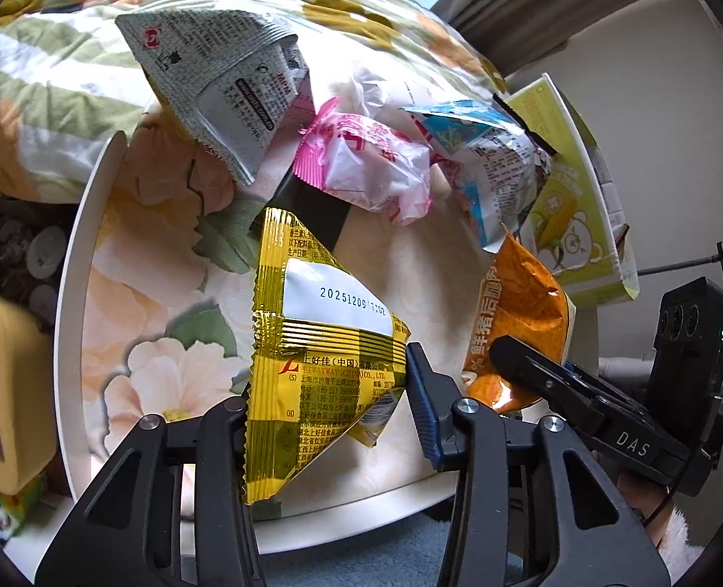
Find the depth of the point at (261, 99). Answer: 109 millimetres
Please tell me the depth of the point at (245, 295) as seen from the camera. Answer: 152 millimetres
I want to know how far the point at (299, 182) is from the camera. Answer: 178 millimetres
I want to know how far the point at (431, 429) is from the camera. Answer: 76 millimetres
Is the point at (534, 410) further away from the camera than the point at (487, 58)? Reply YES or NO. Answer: NO
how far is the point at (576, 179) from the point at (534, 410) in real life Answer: 272 millimetres
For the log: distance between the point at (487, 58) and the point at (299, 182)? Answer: 1622 millimetres
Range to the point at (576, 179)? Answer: 253 millimetres
